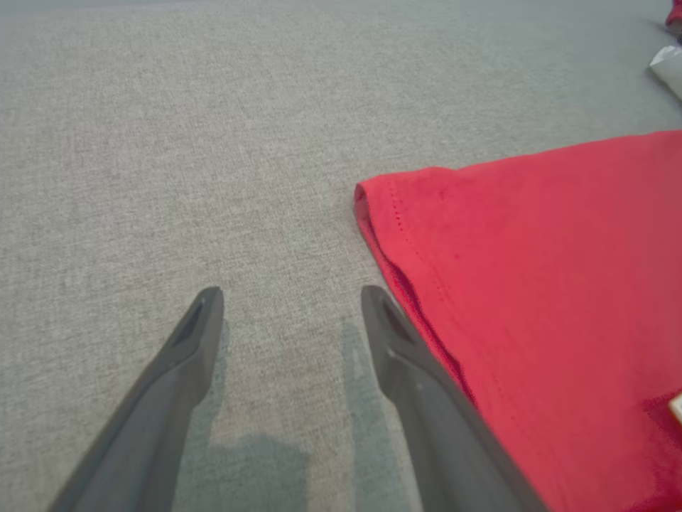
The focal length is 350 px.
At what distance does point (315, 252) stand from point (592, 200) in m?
0.147

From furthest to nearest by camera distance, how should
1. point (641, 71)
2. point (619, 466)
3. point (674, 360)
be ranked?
point (641, 71), point (674, 360), point (619, 466)

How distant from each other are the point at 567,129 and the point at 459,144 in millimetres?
79

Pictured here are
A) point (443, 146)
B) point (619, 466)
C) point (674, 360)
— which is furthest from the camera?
point (443, 146)

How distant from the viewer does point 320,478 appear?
102 millimetres

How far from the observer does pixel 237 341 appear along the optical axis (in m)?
0.117

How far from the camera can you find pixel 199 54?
204 millimetres

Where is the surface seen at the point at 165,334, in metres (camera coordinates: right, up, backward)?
(-0.060, -0.027, -0.112)

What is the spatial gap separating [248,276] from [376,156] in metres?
0.091

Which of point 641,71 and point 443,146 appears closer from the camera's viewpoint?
point 443,146

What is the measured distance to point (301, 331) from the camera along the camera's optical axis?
123mm

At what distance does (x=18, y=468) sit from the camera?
0.085 meters

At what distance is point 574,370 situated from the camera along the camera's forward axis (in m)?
0.137

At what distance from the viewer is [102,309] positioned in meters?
0.112

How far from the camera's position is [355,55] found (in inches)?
9.02

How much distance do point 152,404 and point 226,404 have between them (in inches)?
1.84

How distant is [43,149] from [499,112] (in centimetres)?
24.3

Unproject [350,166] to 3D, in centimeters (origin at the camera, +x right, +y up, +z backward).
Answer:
(0.4, 4.3, -17.1)

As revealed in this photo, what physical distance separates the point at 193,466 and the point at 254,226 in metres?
0.088

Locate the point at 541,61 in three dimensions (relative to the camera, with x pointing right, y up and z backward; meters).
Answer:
(0.145, 0.142, -0.272)

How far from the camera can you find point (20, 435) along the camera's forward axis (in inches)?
3.50

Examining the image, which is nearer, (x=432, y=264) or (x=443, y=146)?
(x=432, y=264)

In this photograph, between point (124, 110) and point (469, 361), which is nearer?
point (469, 361)
